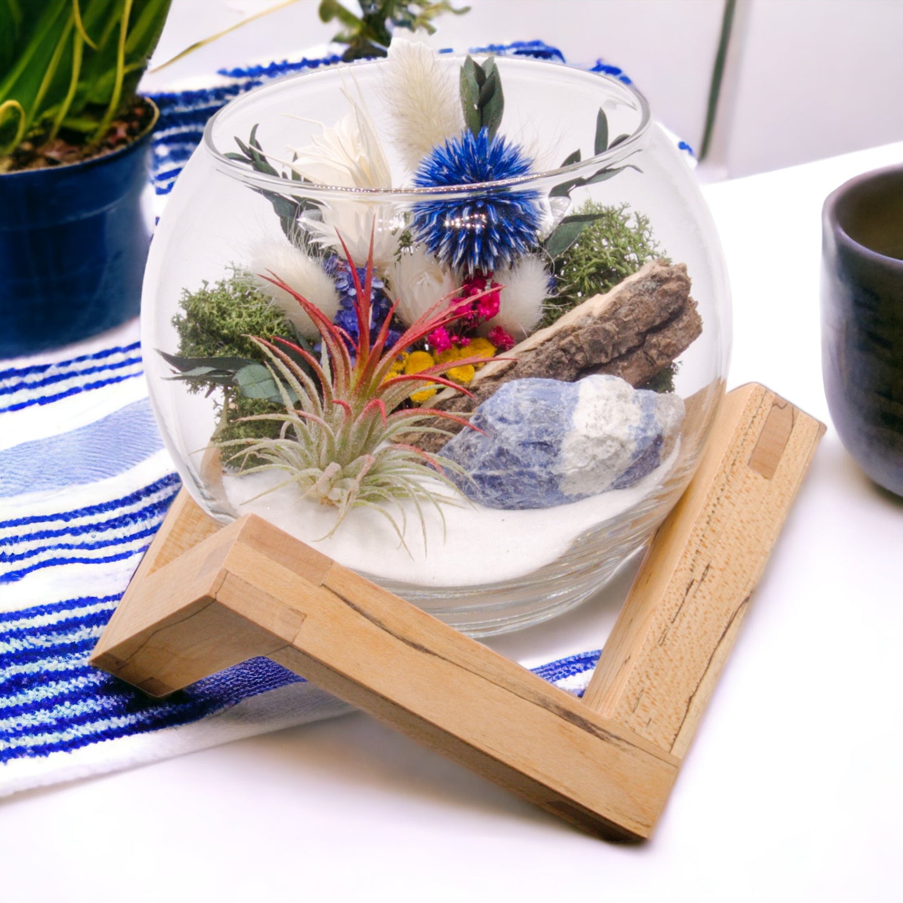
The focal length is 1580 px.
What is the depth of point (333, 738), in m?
0.42
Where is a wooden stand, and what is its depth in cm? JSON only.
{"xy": [455, 672], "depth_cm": 37.1}
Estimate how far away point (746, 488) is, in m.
0.47
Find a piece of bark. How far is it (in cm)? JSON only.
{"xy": [592, 341], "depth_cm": 40.2}
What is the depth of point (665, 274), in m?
0.42
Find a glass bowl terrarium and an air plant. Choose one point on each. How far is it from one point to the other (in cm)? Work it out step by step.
Glass bowl terrarium: pixel (440, 327), depth ≈ 39.5 cm
Air plant: pixel (355, 414), depth ≈ 39.2 cm
Difference across the image ≈ 3.0 cm
Depth difference = 39.5 − 39.2 = 0.3 cm
Straight-line distance = √(difference across the image² + depth difference²) = √(3.0² + 0.3²) = 3.0 cm
